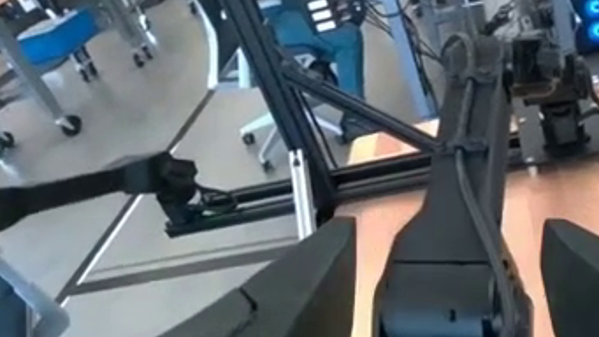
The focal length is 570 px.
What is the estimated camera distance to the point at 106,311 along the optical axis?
2.462 metres

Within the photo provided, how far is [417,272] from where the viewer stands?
31.0cm

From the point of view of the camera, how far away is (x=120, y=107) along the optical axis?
4.502 meters

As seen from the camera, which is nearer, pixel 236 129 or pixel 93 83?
pixel 236 129

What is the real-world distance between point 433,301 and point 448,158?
0.340 ft

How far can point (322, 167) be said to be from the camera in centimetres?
85.8

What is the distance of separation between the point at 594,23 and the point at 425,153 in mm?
2153

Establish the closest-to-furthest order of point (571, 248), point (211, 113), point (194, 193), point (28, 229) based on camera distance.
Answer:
1. point (571, 248)
2. point (194, 193)
3. point (28, 229)
4. point (211, 113)

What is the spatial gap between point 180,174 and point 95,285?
190.5 cm

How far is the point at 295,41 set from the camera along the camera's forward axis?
8.095 feet

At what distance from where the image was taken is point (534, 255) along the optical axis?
2.056 feet

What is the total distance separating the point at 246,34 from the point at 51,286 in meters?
2.389

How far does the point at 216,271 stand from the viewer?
7.858ft

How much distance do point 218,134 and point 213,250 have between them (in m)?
1.099

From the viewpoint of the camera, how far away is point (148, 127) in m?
3.979

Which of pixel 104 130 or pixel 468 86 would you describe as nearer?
pixel 468 86

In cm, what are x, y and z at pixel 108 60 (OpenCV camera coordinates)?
(-171.9, -100.2, 557.5)

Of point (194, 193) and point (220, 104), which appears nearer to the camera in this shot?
point (194, 193)

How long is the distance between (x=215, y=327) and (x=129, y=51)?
5.838 m

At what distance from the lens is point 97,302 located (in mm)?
2551

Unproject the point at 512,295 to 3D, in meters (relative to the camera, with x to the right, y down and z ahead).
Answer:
(0.110, 0.066, 0.284)

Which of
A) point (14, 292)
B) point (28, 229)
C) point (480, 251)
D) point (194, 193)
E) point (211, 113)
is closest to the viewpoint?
point (480, 251)

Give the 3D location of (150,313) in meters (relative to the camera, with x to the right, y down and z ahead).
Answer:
(-0.553, 0.550, 2.331)
